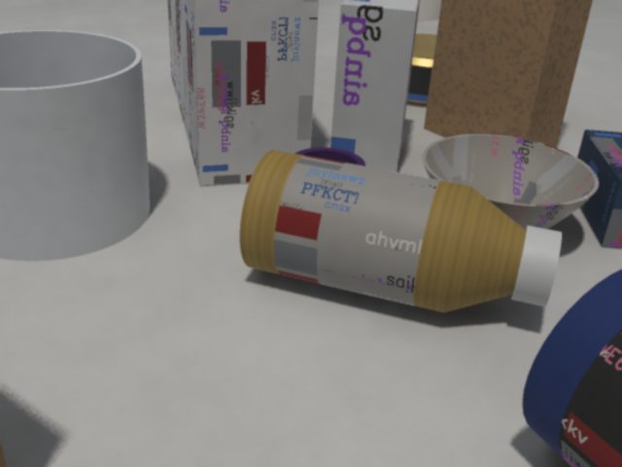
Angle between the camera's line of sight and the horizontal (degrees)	30
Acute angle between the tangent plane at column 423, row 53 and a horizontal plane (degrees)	1
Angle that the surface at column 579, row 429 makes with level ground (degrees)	90
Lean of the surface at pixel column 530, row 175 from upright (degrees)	36
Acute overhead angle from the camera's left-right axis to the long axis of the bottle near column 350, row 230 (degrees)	19
